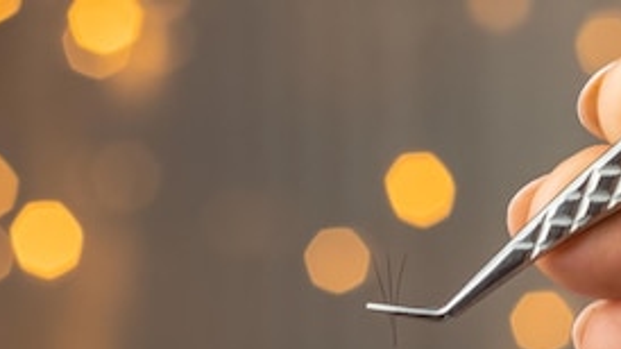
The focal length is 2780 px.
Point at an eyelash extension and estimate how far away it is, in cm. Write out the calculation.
Position in the image: (388, 286)
Endpoints: (388, 250), (395, 345)
Size in the image = √((395 - 388)² + (345 - 250)²) = 95 px
True size ≈ 1.1 cm
Depth = focal length · true size / size in the image = 2780 · 1.1 / 95 = 32.2 cm
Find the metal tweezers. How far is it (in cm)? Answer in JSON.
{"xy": [599, 196], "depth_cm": 29.8}
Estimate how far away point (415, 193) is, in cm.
34.2
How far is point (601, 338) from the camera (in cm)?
34.1
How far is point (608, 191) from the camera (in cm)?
29.8
